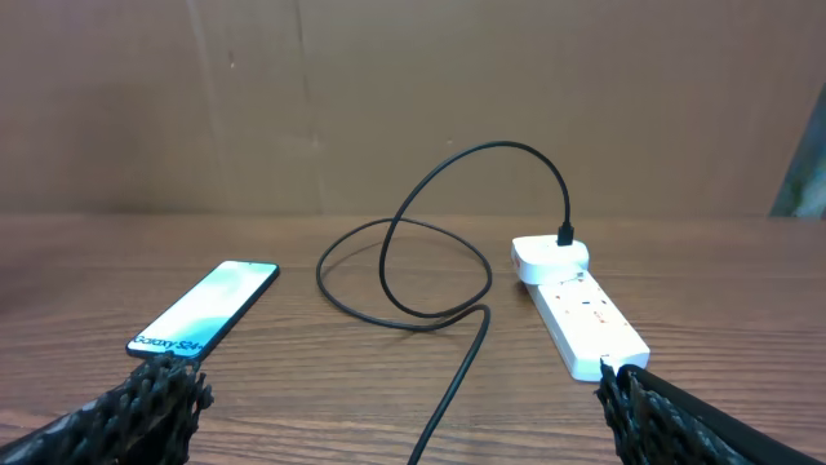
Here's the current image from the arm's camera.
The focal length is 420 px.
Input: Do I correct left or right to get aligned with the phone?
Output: left
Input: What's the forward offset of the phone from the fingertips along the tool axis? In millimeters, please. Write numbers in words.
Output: two hundred forty-five millimetres
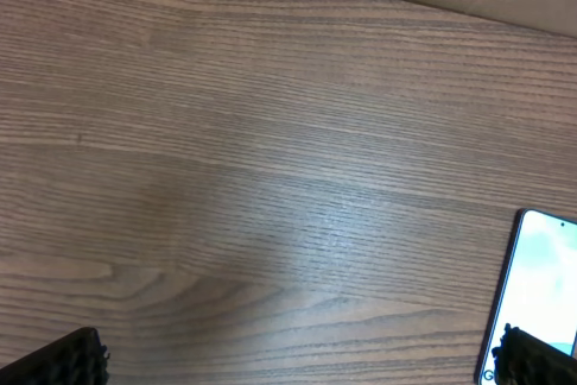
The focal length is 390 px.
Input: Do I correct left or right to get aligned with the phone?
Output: right
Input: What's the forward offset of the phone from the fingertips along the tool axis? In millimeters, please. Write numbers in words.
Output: one hundred ninety-nine millimetres
